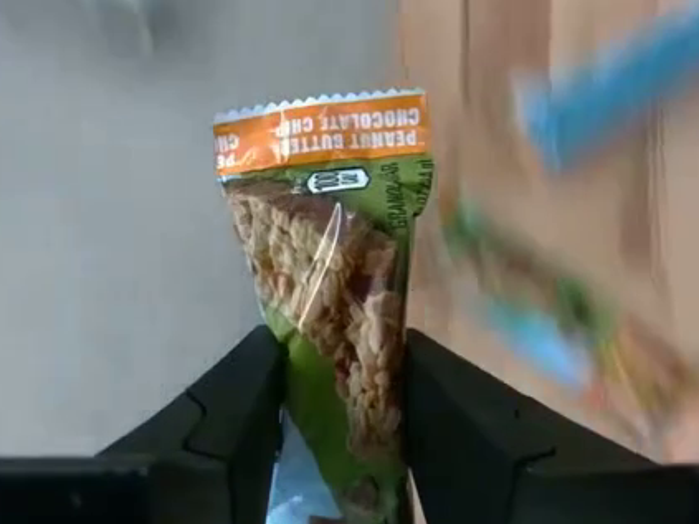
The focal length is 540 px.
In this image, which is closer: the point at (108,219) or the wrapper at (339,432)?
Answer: the wrapper at (339,432)
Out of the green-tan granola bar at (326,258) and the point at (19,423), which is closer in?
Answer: the green-tan granola bar at (326,258)
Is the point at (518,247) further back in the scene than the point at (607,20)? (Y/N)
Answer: N
